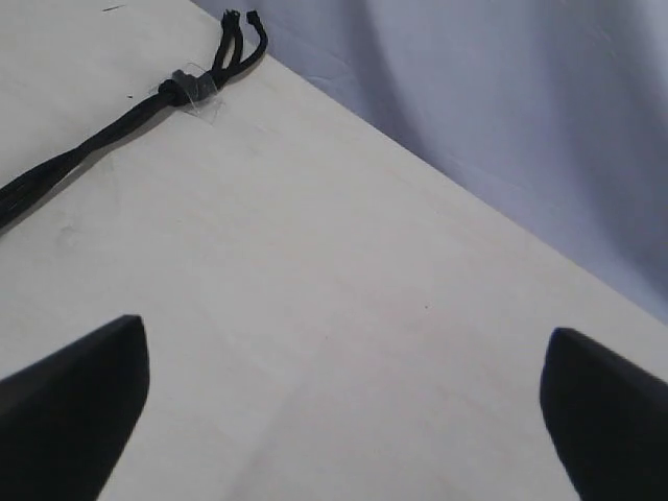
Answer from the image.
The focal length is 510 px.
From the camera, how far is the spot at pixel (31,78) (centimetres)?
40 centimetres

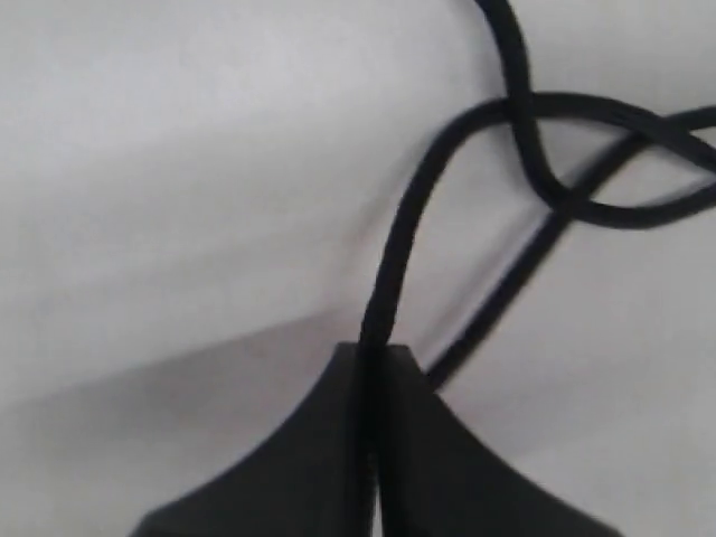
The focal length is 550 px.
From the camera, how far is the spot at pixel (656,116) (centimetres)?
16 centimetres

